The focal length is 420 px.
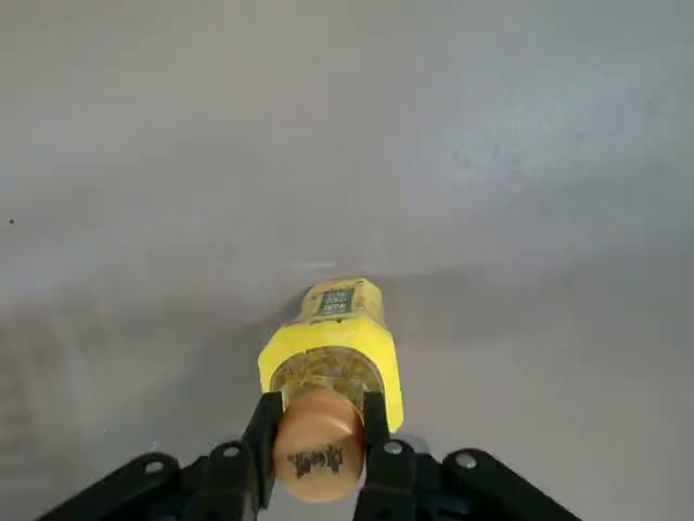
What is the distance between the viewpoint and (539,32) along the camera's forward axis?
1.053ft

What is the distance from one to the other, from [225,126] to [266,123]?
1.33 inches

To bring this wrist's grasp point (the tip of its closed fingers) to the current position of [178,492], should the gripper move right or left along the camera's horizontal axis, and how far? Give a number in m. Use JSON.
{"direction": "left", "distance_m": 0.026}

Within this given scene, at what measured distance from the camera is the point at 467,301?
13.43 inches

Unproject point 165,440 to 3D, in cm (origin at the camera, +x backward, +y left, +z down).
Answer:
(-36.5, 16.0, 15.5)

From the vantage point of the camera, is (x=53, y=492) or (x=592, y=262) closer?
(x=592, y=262)

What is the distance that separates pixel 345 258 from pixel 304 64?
15.7cm

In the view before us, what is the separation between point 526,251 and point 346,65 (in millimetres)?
205

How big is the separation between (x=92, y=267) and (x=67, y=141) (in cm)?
10.6

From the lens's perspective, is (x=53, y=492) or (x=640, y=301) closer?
(x=640, y=301)

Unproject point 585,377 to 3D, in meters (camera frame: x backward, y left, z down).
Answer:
(-0.343, -0.195, 0.094)

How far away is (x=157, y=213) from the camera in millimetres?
346

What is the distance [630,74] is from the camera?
32.1cm

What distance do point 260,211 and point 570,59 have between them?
270 mm

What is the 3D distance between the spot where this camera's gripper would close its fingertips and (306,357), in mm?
25

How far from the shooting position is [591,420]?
0.35 m

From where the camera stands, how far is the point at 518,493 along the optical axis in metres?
0.09

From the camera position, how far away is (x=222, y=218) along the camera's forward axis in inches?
13.53

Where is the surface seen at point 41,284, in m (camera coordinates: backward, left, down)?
(-0.356, 0.263, 0.019)

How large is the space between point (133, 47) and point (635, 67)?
1.294 feet

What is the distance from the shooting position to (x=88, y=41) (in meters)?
0.34

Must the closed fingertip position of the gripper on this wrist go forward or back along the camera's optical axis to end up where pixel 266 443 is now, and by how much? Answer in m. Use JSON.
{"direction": "back", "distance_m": 0.035}

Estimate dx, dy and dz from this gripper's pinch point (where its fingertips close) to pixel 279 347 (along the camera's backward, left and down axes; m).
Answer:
(-0.027, 0.022, -0.017)

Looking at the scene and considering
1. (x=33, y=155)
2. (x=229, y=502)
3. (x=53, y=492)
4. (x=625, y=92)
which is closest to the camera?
(x=229, y=502)

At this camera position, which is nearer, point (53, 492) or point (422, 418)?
point (422, 418)

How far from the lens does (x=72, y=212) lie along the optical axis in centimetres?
34.9

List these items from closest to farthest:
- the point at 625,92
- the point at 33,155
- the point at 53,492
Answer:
1. the point at 625,92
2. the point at 33,155
3. the point at 53,492
